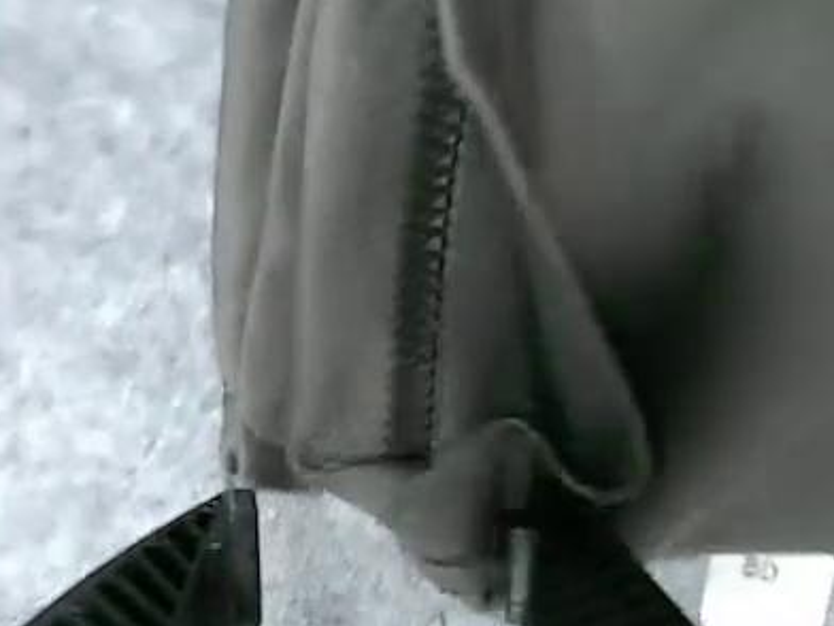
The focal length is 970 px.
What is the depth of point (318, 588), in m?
0.155
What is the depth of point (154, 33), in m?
0.112
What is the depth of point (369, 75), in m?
0.111
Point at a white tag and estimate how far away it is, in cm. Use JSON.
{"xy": [762, 597], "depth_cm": 15.7}
